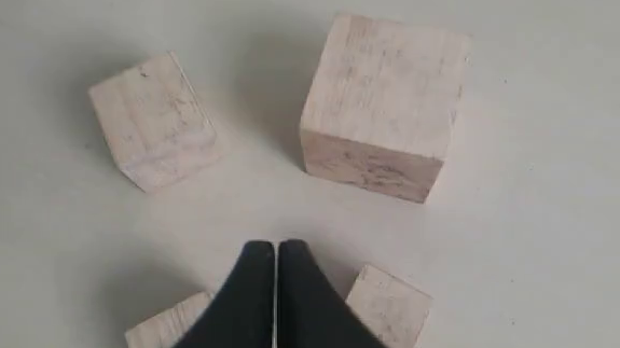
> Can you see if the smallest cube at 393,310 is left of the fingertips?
nope
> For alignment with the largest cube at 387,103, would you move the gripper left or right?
My answer: right.
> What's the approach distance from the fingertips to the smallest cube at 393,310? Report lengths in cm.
Around 12.4 cm to go.
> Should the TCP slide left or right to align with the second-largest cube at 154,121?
left
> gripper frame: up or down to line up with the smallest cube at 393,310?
Move the gripper down.
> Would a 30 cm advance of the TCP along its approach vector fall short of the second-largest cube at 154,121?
nope
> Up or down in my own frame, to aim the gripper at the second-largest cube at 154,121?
Move the gripper down.
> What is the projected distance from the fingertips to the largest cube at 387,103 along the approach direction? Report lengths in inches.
Approximately 6.4 in.
